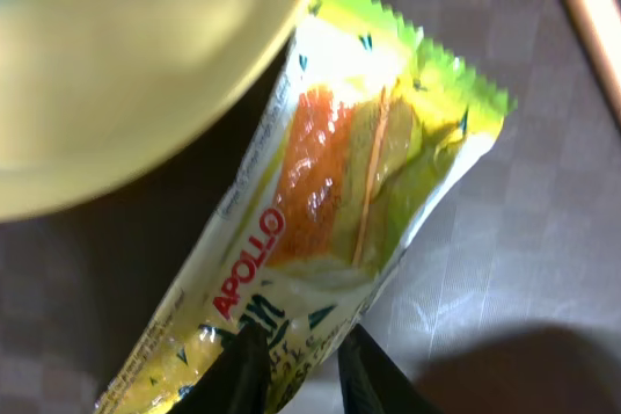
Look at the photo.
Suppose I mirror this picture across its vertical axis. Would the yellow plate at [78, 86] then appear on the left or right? Right.
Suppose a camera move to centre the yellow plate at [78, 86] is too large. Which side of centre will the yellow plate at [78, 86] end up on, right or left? Right.
